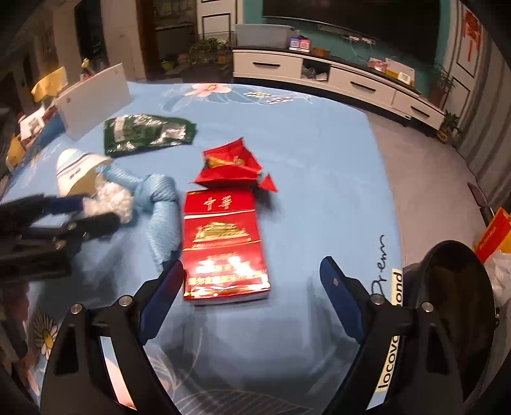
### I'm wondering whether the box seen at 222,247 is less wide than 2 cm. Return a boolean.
False

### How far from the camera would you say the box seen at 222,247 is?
13.1 cm.

